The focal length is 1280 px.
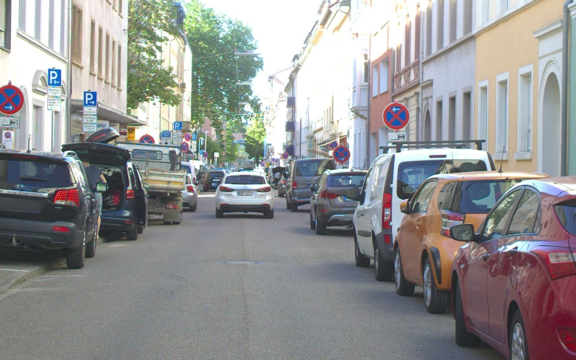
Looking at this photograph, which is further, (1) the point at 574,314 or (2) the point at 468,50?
(2) the point at 468,50

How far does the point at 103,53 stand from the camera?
168 feet

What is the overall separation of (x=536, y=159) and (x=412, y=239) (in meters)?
11.7

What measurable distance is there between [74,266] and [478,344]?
9913mm

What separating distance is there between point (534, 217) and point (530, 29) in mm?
18848

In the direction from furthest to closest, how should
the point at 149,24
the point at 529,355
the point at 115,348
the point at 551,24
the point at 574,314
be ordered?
1. the point at 149,24
2. the point at 551,24
3. the point at 115,348
4. the point at 529,355
5. the point at 574,314

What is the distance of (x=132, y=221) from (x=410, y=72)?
23.0 meters

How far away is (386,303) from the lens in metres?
14.6

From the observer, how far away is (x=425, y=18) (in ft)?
145

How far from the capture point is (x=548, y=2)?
83.8 ft

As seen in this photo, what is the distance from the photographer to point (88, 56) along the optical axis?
46505 millimetres

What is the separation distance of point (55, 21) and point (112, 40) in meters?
15.2

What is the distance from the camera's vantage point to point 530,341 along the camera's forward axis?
8.31 m

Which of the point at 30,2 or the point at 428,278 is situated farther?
the point at 30,2

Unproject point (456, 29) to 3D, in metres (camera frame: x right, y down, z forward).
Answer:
(4.92, -4.35, 37.35)

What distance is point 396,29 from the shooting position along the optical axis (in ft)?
172

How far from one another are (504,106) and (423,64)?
14.3 m

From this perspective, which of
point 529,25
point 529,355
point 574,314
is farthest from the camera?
point 529,25

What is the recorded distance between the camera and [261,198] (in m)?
38.8

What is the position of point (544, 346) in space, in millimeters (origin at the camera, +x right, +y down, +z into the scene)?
(1579, 1022, 7932)

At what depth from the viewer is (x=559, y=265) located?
26.2 feet

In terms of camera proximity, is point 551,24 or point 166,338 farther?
point 551,24

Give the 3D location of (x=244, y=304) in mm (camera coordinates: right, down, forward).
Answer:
(-474, 1351, 13886)
